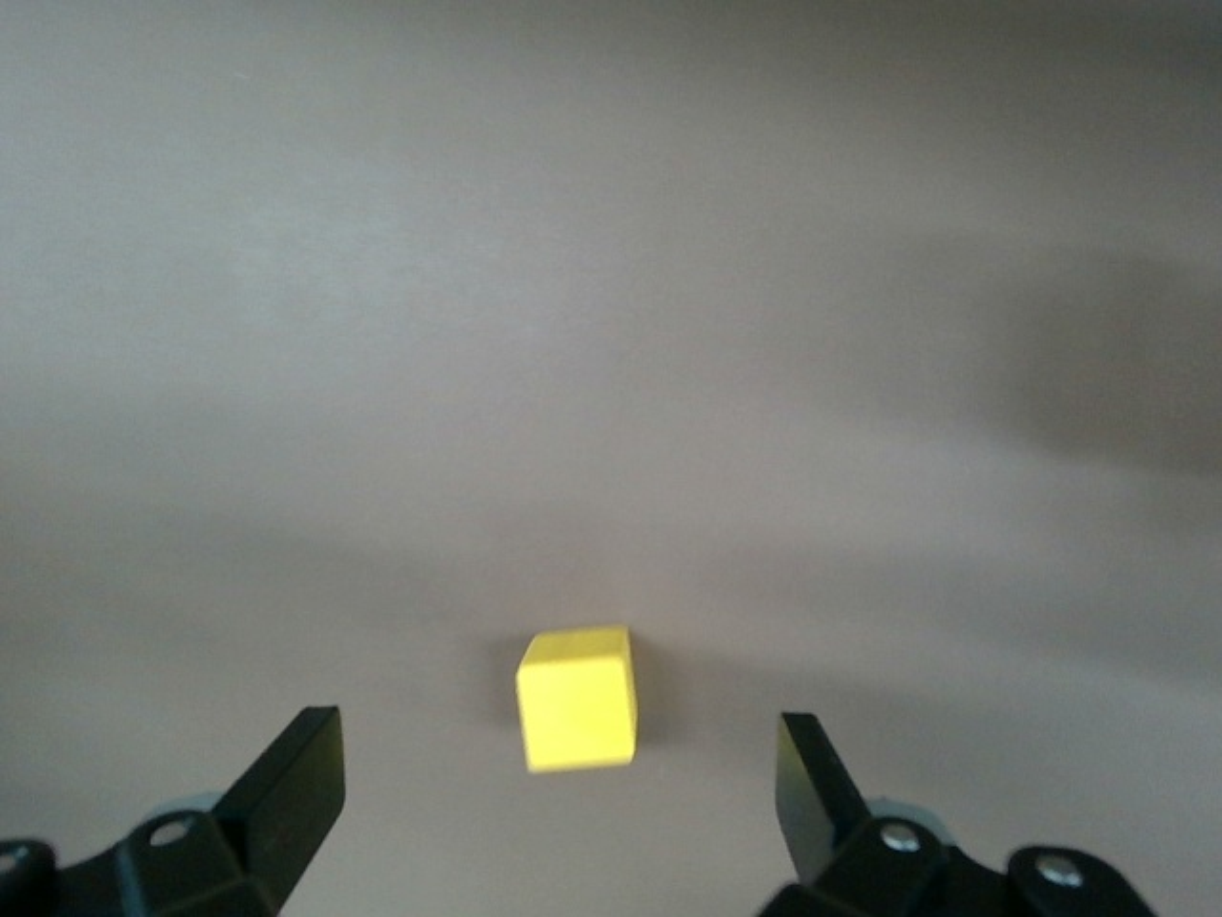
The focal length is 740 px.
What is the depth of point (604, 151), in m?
0.362
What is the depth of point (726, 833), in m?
0.387
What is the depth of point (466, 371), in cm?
37.6
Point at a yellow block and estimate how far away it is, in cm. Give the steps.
Pixel: (575, 702)
Edges: (570, 628), (584, 769)
Apparent size = sqrt((584 - 570)^2 + (769 - 628)^2) = 142 px
Physical size ≈ 6.8 cm
Depth = focal length * physical size / apparent size = 740 * 6.8 / 142 = 35.4 cm
